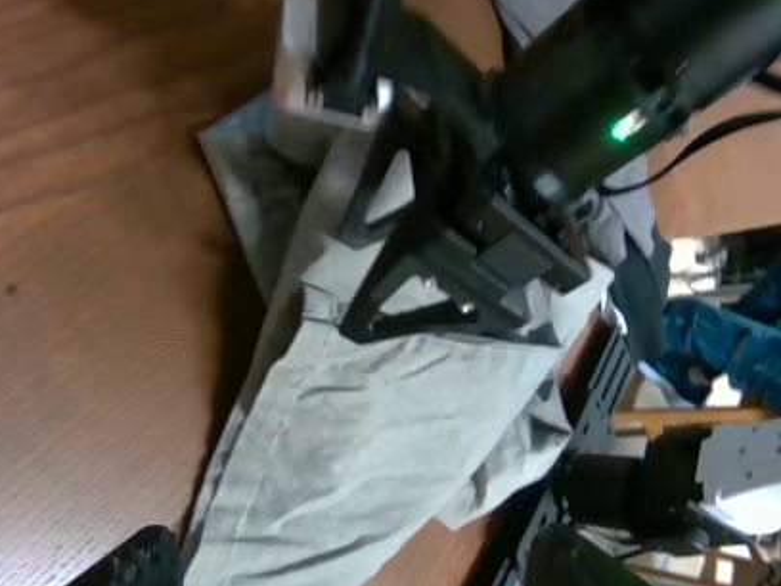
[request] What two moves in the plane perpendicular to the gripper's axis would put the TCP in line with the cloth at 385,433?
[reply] right 0.015 m, down 0.131 m
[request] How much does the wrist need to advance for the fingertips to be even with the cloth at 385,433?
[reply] about 0.219 m
